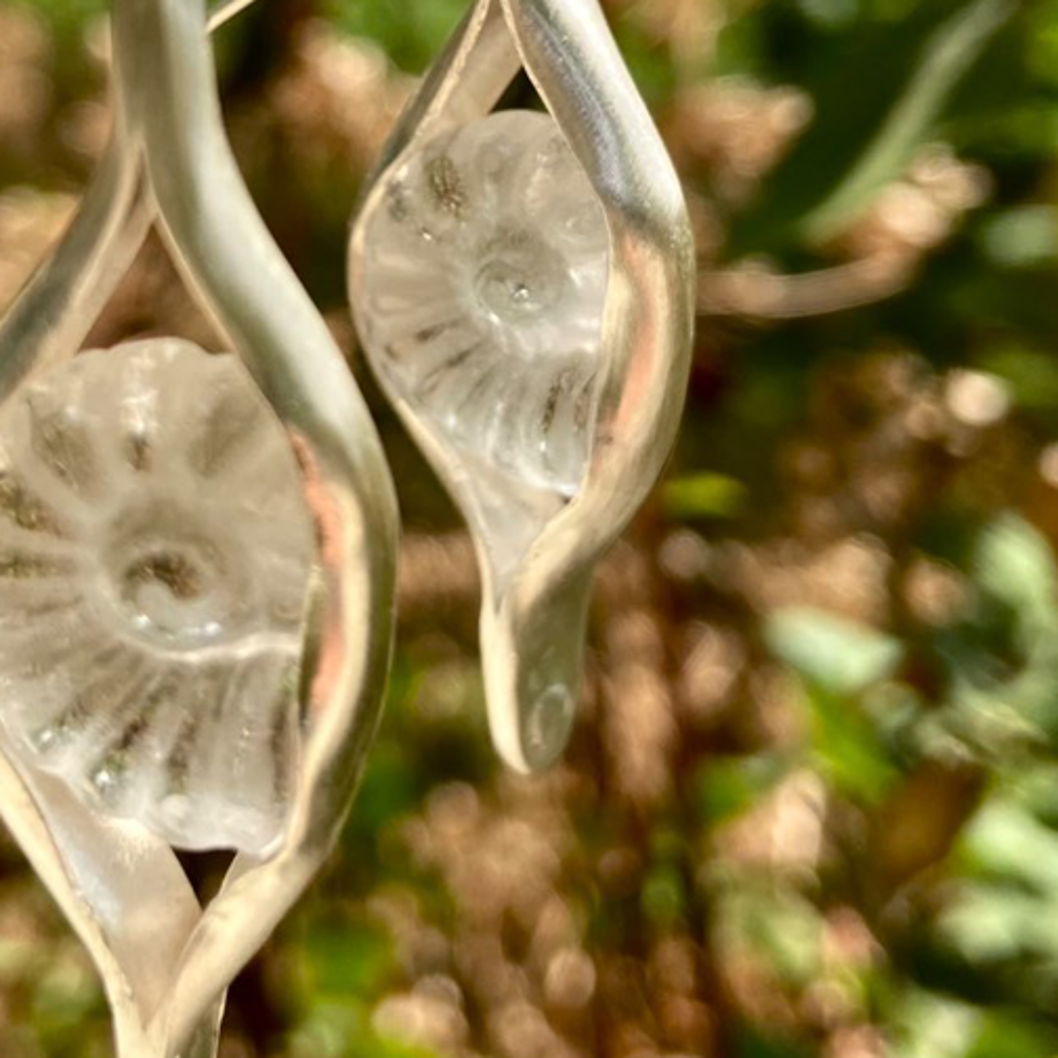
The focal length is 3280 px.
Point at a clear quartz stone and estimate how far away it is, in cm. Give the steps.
Position in the image: (137, 590)
Edges: (95, 351), (183, 847)
Size in pixels = √((183 − 95)² + (847 − 351)²) = 504 px
Physical size ≈ 1.4 cm
Depth = focal length × physical size / size in pixels = 3280 × 1.4 / 504 = 9.1 cm
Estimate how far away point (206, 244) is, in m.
0.084
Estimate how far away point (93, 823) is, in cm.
9.0
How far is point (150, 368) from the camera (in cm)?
8.8
